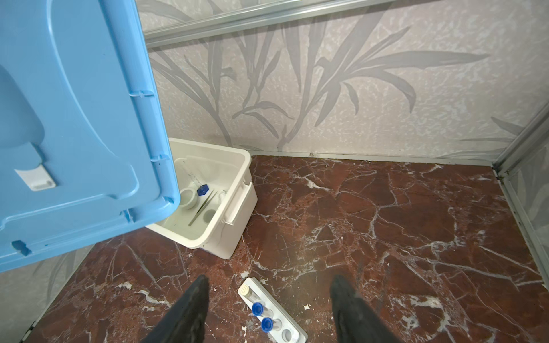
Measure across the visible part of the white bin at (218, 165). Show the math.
True size ≈ 25.4 cm
Edge pixels: (193, 248), (219, 145)
Apparent size = √((219 − 193)² + (248 − 145)²) = 106 px
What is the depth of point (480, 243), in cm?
40.2
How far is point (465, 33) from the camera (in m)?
0.356
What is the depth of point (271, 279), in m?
0.455
